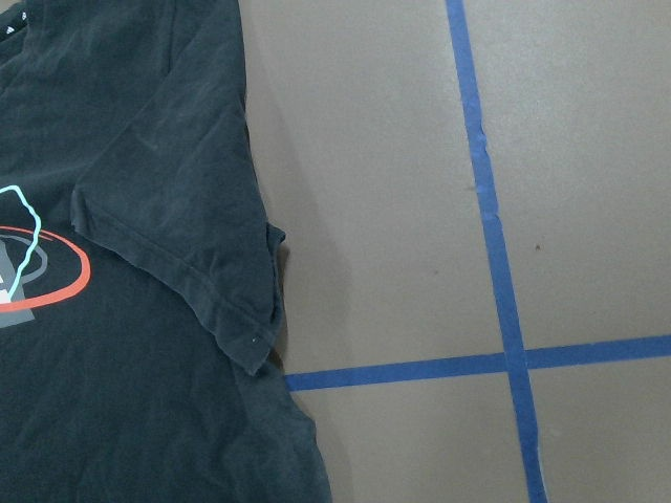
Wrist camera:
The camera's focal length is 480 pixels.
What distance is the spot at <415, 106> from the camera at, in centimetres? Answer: 29 centimetres
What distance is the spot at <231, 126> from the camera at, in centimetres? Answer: 30 centimetres
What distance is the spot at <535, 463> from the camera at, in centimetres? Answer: 24 centimetres
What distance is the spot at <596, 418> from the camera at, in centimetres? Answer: 24 centimetres
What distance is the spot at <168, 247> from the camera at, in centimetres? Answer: 29 centimetres
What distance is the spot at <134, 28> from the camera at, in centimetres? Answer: 36 centimetres
